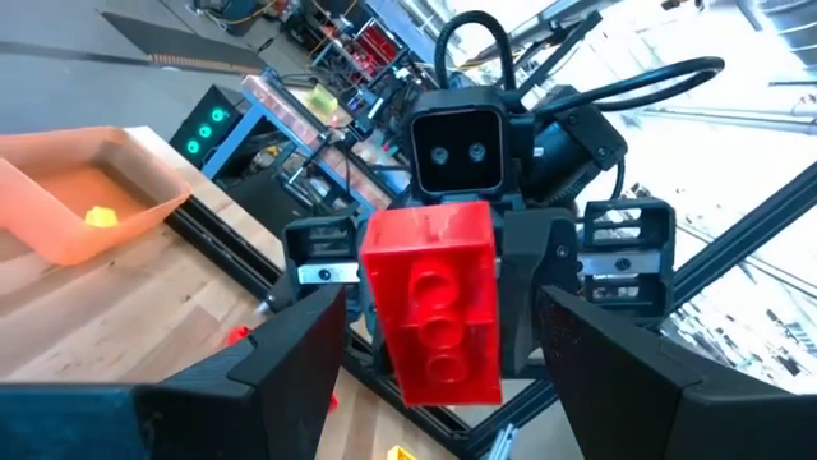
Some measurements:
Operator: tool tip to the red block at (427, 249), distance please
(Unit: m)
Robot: 0.018
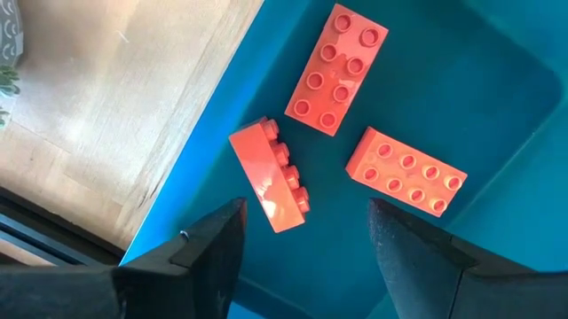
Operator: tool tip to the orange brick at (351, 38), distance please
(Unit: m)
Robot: 0.098
